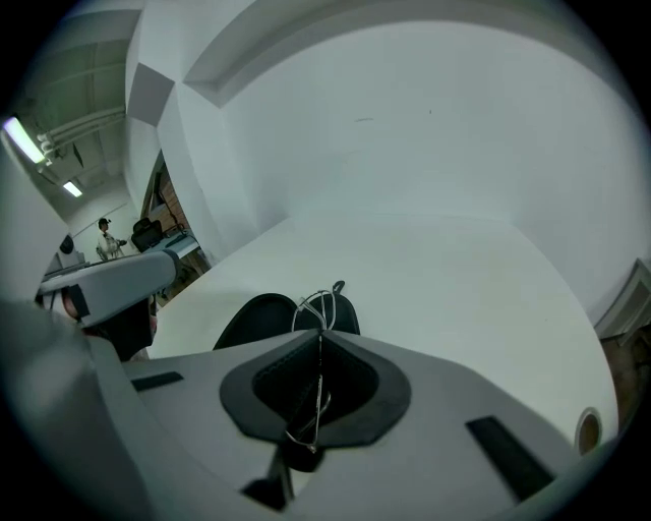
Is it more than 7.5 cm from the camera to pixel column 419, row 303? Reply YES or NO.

YES

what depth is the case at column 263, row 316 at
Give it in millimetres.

It's roughly 177 mm from the lens.

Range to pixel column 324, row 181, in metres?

That's 0.485 m.

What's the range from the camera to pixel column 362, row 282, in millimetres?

It's roughly 240 mm from the lens.

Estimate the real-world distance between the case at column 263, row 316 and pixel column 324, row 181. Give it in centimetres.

I'd say 45.2 cm.

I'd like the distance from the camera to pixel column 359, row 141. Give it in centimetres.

Depth: 37.2 cm.

